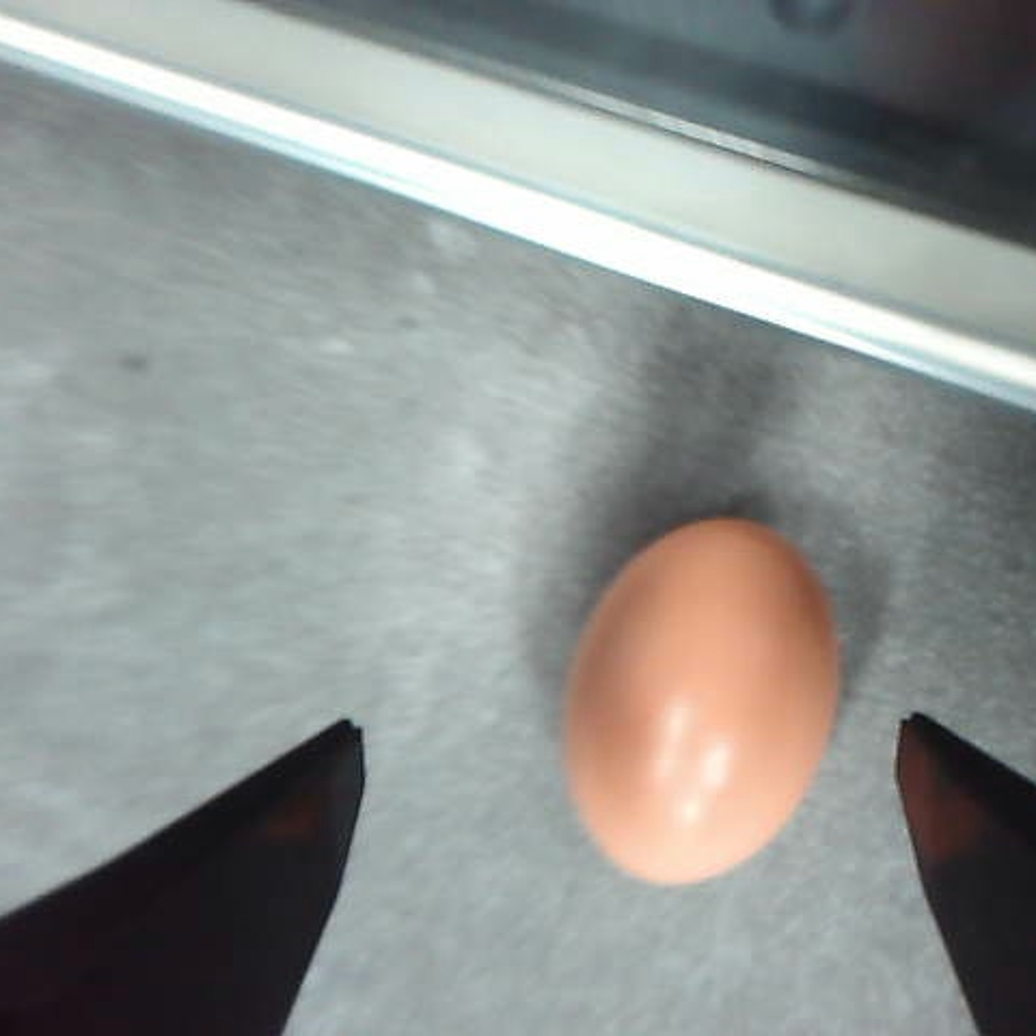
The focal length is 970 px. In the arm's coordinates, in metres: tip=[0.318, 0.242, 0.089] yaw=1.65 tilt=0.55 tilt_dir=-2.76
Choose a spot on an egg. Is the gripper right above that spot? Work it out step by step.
Egg: at (700, 698)
Spot straight below the gripper: (664, 734)
Gap right in the picture ≈ 0.005 m
Gap up in the picture ≈ 0.006 m
Picture right, in the arm's axes = (cos(yaw), sin(yaw)) = (cos(1.65), sin(1.65)) = (-0.079, 0.997)
Picture up, in the arm's axes = (-sin(yaw), cos(yaw)) = (-0.997, -0.079)
Move = gap right · picture right + gap up · picture up = 0.005 · (-0.079, 0.997) + 0.006 · (-0.997, -0.079) = (-0.006, 0.005) m
New position = tip + move = (0.318, 0.242) + (-0.006, 0.005) = (0.312, 0.247) m
Distance to move = √((-0.006)² + 0.005²) = 0.008 m
Lined up (within 0.02 m)? 0.008 < 0.02, so yes
